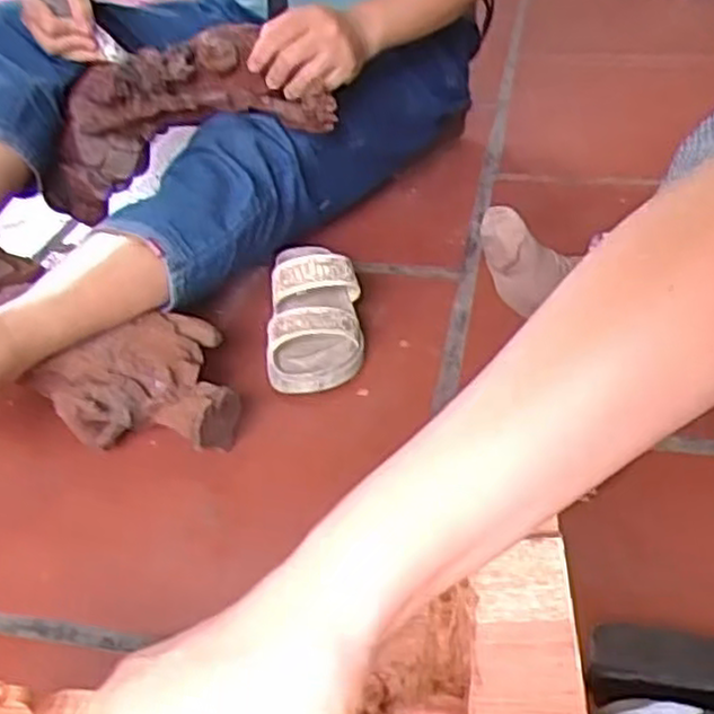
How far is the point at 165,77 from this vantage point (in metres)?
0.89

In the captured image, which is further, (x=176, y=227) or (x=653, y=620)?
(x=176, y=227)

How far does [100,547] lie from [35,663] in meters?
0.10

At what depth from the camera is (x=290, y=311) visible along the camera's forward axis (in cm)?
82.8

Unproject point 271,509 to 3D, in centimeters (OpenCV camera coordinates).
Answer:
(-7.1, 12.6, 71.4)

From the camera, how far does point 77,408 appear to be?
2.282 ft

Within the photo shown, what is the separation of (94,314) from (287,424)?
0.627 feet

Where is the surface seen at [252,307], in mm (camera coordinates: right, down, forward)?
(-114, -54, 946)

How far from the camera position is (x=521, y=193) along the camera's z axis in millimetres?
1083

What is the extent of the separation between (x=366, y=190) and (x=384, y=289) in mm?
188

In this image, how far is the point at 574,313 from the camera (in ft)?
0.92

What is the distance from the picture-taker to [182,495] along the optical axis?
2.342 feet

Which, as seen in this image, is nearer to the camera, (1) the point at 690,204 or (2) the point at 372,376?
(1) the point at 690,204

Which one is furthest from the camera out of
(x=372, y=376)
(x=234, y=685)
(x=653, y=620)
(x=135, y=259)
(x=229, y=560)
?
(x=372, y=376)

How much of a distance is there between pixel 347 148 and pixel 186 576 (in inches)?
21.14

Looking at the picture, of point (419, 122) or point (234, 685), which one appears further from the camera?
point (419, 122)

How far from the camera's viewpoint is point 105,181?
3.381 ft

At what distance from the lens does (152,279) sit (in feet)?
2.50

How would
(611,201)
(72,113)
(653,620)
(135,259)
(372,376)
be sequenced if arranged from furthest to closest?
(611,201), (72,113), (372,376), (135,259), (653,620)

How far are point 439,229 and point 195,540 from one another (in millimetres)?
630

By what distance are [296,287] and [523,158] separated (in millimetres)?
589

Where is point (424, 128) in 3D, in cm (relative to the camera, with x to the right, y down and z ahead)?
(8.6, -29.1, 109.9)

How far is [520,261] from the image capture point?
66.3cm
